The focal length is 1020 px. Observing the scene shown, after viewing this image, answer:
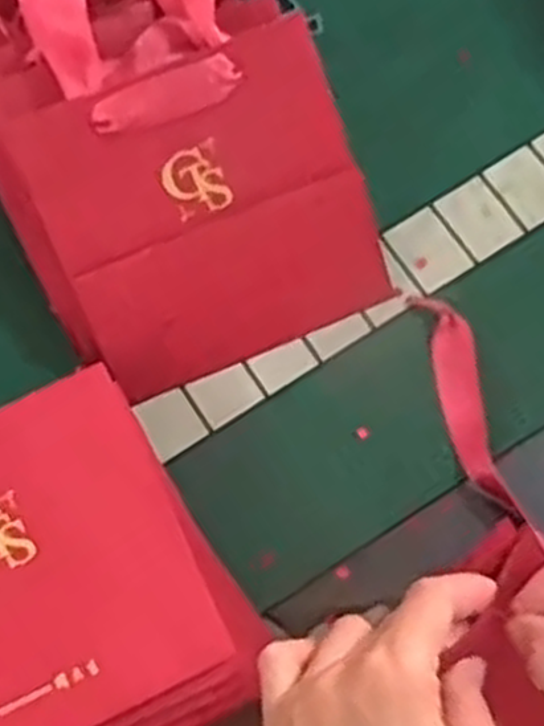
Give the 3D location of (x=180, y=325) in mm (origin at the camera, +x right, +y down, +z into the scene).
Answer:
(-42, -17, 475)

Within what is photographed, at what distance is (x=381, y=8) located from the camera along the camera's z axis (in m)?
0.554

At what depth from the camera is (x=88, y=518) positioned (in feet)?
1.397

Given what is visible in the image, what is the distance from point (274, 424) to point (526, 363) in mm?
125

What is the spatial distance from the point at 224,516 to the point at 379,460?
0.076 m

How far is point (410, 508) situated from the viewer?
0.469 m

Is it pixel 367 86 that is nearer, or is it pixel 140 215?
pixel 140 215

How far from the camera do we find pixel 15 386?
19.47 inches

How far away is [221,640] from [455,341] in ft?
0.585

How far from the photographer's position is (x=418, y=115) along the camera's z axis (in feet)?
1.741

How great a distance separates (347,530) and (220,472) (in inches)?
2.54

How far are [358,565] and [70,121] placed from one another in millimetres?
232

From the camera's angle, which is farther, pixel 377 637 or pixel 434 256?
pixel 434 256

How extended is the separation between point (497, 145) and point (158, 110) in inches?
7.19

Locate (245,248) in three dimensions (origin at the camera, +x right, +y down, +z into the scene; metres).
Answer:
(-0.012, -0.053, 0.474)

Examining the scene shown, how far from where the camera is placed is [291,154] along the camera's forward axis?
461mm

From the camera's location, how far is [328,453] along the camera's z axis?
1.570 feet

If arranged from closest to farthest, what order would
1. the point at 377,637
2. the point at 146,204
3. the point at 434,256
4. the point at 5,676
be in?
the point at 377,637, the point at 5,676, the point at 146,204, the point at 434,256

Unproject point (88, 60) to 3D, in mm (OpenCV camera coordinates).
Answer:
(-77, -127, 432)

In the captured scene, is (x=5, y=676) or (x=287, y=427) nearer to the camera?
(x=5, y=676)

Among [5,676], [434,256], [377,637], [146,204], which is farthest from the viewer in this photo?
[434,256]

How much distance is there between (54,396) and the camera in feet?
1.490

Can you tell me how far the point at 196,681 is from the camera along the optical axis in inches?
16.25
